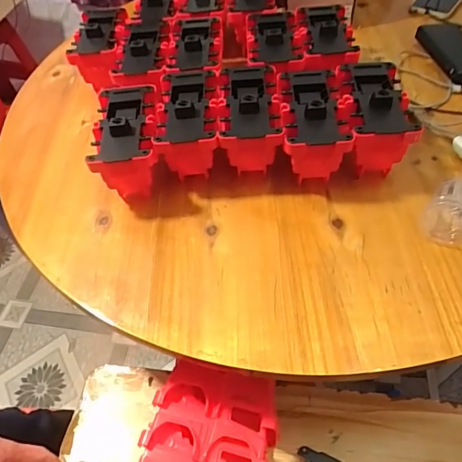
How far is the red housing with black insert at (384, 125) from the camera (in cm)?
57.4
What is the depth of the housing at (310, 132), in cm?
56.5
